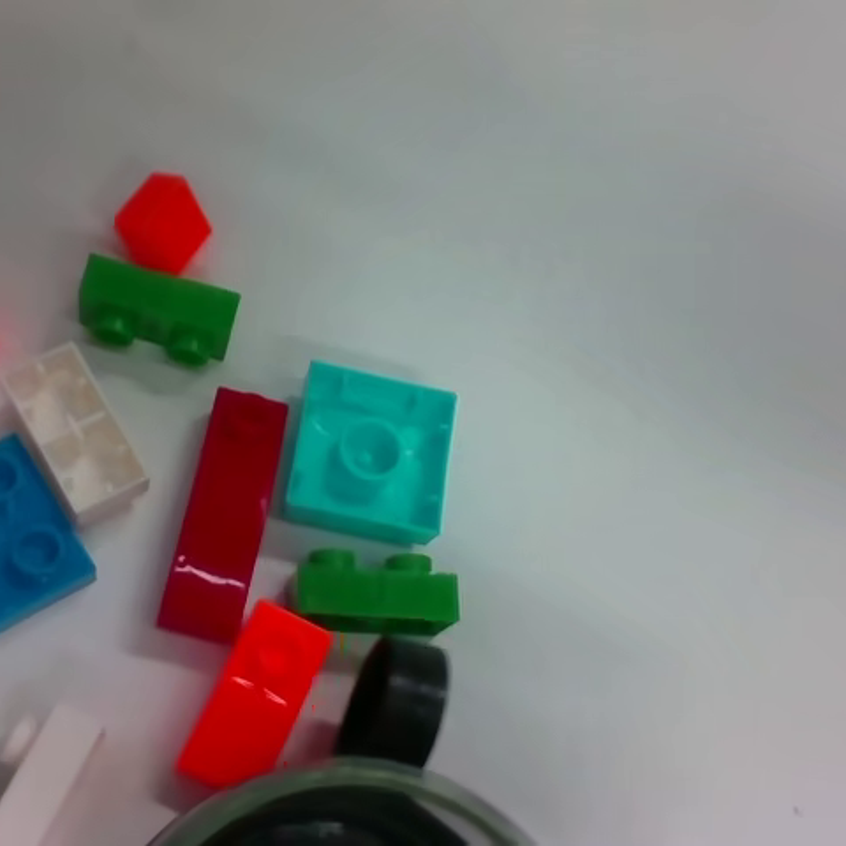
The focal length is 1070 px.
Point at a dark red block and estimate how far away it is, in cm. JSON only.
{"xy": [222, 512], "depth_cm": 20.7}
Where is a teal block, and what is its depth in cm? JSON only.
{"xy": [372, 452], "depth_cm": 21.8}
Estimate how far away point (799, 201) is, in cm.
27.6
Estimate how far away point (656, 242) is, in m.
0.263
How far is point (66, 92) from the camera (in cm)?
24.5
